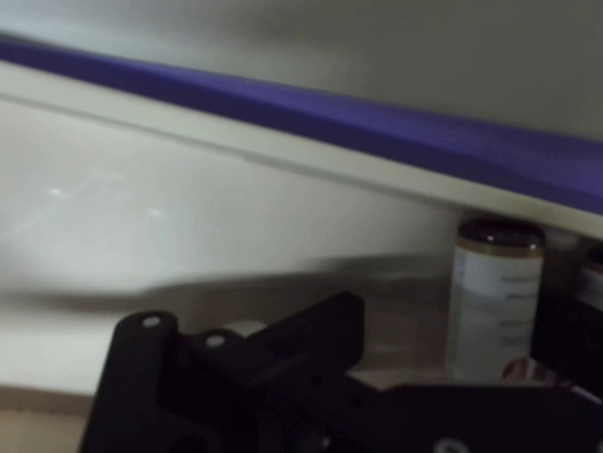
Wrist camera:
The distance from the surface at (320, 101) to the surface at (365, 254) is 1.8 inches.
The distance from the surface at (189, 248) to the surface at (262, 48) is 2.3 inches.
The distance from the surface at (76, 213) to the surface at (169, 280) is 1.1 inches.
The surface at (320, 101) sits 5.1 inches from the camera.
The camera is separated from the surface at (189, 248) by 5.0 inches.
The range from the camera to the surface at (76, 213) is 4.8 inches.
